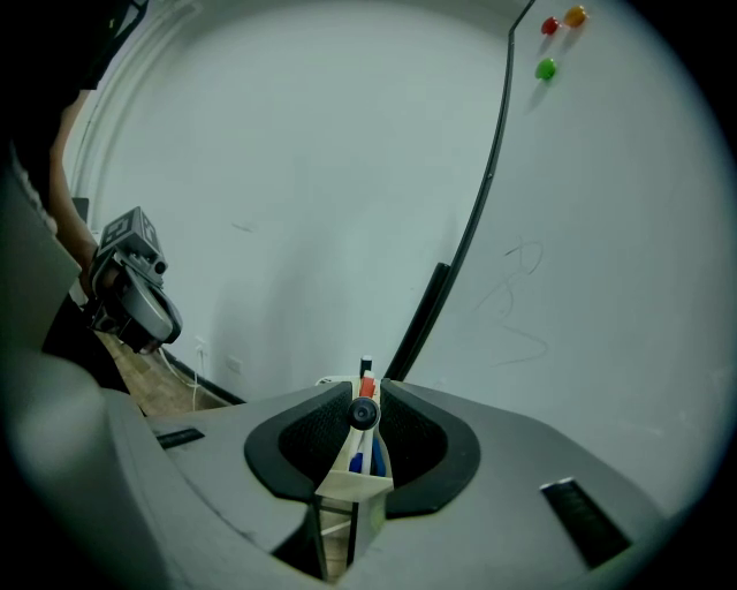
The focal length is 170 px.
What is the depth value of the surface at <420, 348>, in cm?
around 19.8 centimeters

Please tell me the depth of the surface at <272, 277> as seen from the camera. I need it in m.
around 0.634 meters

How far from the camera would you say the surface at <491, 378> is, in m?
around 0.083 meters

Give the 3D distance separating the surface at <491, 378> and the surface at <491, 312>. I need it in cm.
around 4.4 centimeters

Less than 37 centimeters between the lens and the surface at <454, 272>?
yes

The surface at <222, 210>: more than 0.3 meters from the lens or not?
yes

